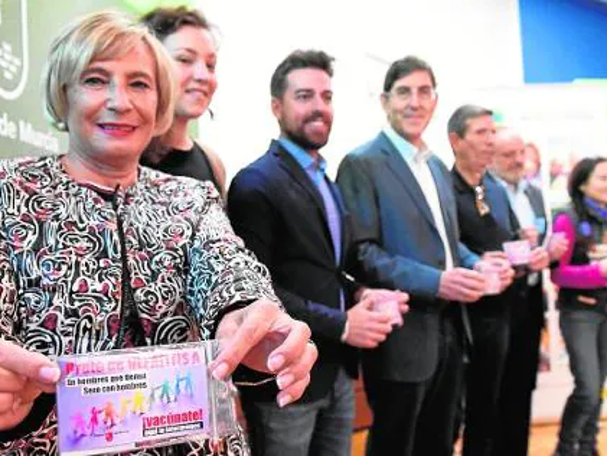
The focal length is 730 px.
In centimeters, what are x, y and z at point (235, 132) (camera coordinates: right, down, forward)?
(-39, -55, 419)

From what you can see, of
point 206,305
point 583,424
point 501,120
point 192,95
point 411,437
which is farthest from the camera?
point 501,120

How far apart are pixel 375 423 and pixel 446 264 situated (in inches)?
27.3

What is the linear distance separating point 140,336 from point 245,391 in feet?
3.29

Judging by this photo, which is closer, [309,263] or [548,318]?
[309,263]

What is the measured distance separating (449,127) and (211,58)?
1.82 metres

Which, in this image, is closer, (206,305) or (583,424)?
(206,305)

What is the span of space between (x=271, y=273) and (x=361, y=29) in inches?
124

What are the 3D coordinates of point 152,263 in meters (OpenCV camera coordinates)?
(-0.24, 0.06, 1.18)

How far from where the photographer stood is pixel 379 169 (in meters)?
2.84

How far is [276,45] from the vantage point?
4385mm

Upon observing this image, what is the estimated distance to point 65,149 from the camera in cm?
243

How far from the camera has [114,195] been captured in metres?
1.23

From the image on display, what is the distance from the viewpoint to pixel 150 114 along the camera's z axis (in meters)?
1.30

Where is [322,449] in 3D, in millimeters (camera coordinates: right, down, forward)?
(60, 706, 2321)

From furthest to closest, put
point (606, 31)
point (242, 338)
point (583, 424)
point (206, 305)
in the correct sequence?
point (606, 31), point (583, 424), point (206, 305), point (242, 338)

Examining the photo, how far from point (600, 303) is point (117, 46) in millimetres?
3287

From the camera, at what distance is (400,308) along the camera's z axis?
2.38m

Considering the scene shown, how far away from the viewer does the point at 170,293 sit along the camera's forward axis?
1181 millimetres

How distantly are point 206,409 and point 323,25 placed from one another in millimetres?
4036

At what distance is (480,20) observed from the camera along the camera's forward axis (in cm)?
601

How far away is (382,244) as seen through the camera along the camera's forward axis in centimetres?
284

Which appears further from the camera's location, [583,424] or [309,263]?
[583,424]
